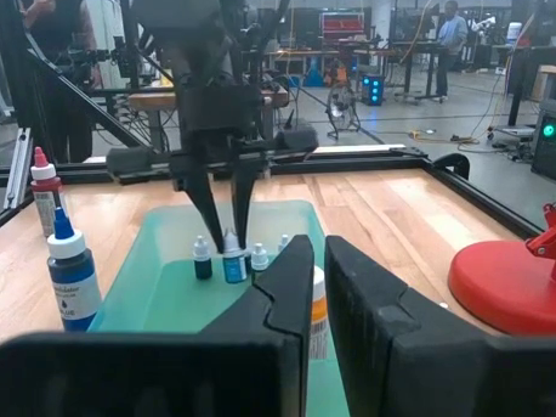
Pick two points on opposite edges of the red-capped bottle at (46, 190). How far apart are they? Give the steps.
Real span ≈ 2.7 cm
Edges: (33, 194), (61, 186)
Span in the image = sqrt((61 - 33)^2 + (194 - 186)^2) = 29 px
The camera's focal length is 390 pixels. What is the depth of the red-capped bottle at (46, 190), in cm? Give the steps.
Depth = focal length * real span / span in the image = 390 * 2.7 / 29 = 36.3 cm
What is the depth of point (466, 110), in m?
4.415
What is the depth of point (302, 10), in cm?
403.0
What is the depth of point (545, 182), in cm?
323.9
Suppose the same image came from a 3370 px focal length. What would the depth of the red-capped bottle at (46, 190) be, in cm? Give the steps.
Depth = focal length * real span / span in the image = 3370 * 2.7 / 29 = 313.8 cm
